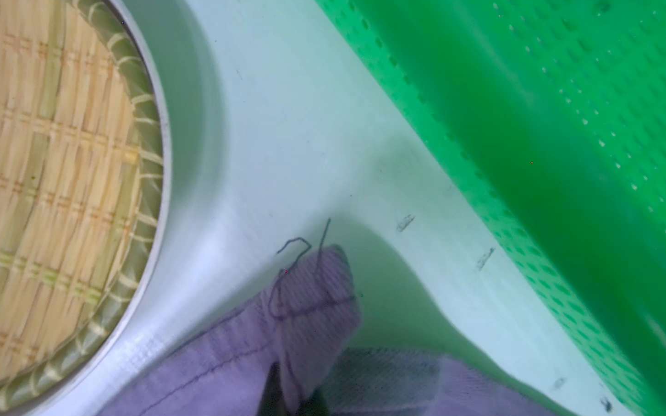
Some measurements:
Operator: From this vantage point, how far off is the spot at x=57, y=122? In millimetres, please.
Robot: 114 mm.
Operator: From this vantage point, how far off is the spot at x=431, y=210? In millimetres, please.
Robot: 153 mm.
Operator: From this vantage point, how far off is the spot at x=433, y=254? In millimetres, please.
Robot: 153 mm.
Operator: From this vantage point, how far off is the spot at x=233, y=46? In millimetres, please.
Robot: 138 mm.
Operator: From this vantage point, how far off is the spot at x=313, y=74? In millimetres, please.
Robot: 144 mm.
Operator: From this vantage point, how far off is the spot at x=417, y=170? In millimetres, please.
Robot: 152 mm.
